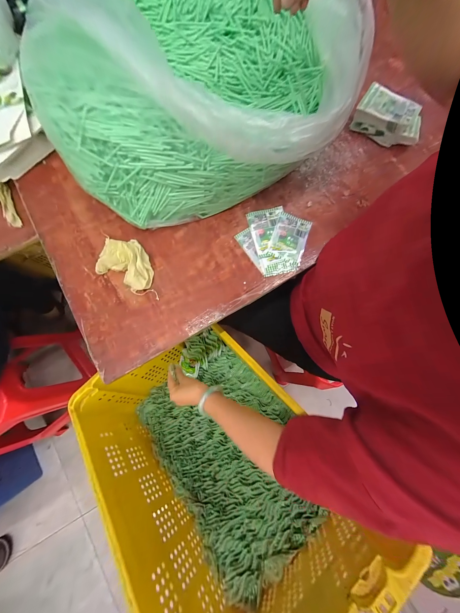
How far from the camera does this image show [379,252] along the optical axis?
0.256 m

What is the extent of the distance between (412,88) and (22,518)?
2021mm

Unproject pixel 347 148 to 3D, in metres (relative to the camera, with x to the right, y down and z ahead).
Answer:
(0.262, -0.354, 0.459)

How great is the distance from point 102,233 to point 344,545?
71.3 cm

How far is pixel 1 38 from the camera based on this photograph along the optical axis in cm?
42.1

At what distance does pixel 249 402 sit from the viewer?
0.594m

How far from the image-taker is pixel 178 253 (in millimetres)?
404

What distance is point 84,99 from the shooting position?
0.302 meters

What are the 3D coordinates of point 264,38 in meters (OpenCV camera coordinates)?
(0.061, -0.467, 0.357)

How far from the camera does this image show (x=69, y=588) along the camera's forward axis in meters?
0.856

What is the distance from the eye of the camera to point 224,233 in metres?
0.415

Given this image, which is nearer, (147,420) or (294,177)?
(294,177)

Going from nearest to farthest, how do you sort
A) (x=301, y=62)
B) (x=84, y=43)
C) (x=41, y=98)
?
1. (x=84, y=43)
2. (x=41, y=98)
3. (x=301, y=62)

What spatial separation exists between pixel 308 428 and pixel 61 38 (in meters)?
0.635

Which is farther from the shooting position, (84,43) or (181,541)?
(181,541)

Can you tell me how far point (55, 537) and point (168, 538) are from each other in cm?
91.7

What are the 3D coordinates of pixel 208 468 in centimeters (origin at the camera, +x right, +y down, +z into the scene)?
(-5.7, 43.1, 54.6)

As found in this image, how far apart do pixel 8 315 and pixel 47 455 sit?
64.9 cm

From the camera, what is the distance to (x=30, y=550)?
34.02 inches

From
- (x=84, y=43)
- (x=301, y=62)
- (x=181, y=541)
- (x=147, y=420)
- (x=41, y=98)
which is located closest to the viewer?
(x=84, y=43)

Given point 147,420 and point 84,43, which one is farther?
point 147,420

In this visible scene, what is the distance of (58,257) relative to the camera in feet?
1.322

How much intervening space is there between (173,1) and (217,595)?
1136 millimetres
